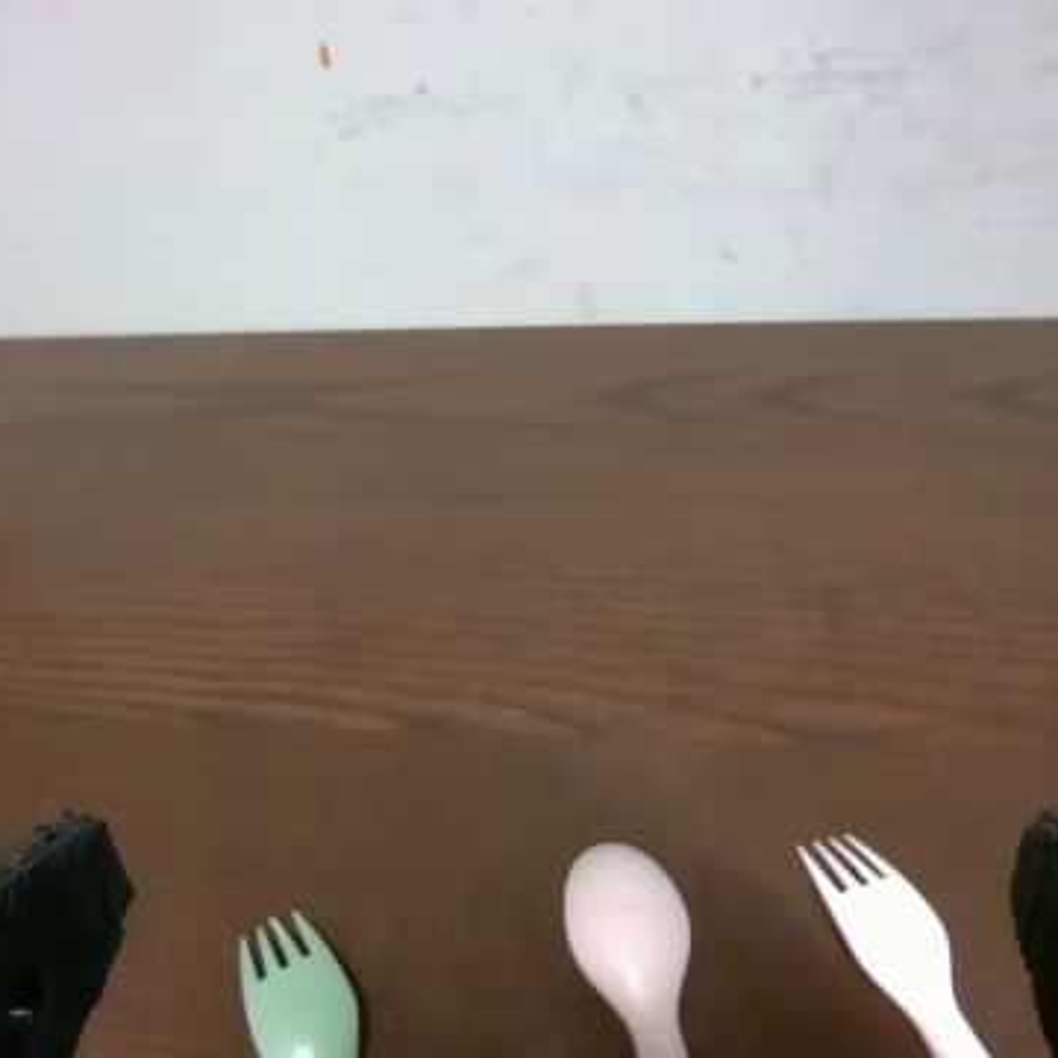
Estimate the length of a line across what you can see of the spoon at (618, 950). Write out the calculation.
True size ~ 3.1 cm
Opposite edges: (571, 950), (689, 950)
Size in the image = 689 - 571 = 118 px
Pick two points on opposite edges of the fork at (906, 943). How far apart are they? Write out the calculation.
True size ~ 2.5 cm
Opposite edges: (863, 967), (943, 924)
Size in the image = sqrt((943 - 863)**2 + (967 - 924)**2) = 91 px
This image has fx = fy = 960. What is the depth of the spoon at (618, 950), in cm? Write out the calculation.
Depth = focal length * true size / size in the image = 960 * 3.1 / 118 = 25.2 cm
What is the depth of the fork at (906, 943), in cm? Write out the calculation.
Depth = focal length * true size / size in the image = 960 * 2.5 / 91 = 26.4 cm
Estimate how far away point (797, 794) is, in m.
0.301
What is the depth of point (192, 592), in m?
0.406
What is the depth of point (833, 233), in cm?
55.9
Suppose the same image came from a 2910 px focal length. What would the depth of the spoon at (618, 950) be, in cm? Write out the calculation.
Depth = focal length * true size / size in the image = 2910 * 3.1 / 118 = 76.4 cm
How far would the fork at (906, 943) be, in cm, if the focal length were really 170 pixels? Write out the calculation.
Depth = focal length * true size / size in the image = 170 * 2.5 / 91 = 4.7 cm
